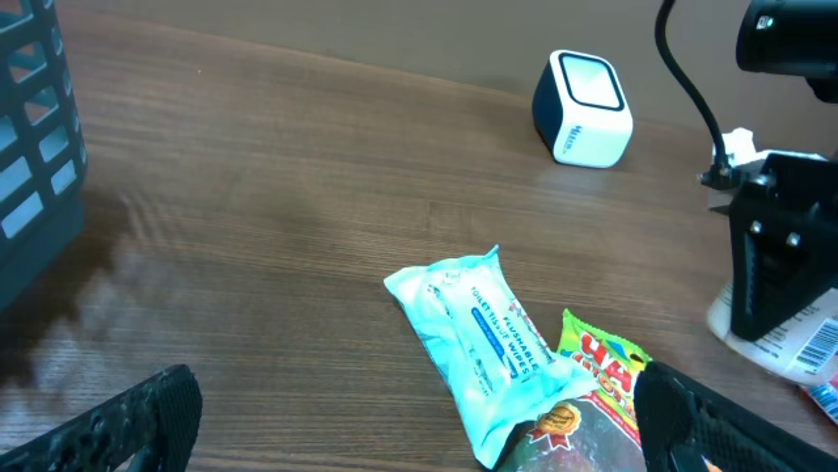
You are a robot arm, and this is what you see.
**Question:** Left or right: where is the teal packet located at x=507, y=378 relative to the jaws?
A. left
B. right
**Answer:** B.

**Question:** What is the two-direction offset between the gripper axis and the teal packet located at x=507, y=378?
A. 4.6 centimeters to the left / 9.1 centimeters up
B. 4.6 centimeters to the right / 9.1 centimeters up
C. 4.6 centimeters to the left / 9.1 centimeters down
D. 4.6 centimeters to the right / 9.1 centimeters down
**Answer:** D.

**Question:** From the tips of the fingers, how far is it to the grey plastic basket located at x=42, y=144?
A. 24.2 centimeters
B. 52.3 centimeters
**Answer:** A.

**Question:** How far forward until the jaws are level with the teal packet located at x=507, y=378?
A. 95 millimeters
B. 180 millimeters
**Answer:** A.

